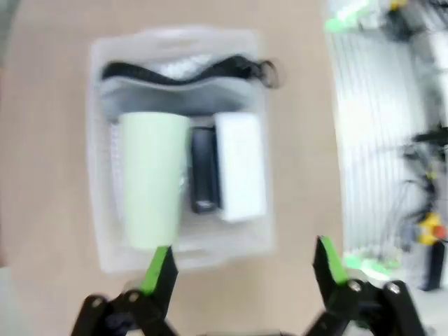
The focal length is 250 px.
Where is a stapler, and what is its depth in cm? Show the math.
Pixel: (204, 178)
Edge pixels: (200, 127), (206, 213)
Size in pixels = √((206 − 200)² + (213 − 127)²) = 86 px
Actual size ≈ 11.1 cm
Depth = focal length × actual size / size in pixels = 250 × 11.1 / 86 = 32.3 cm
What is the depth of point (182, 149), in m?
0.303
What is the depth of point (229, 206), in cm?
30.3
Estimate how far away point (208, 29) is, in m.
0.367
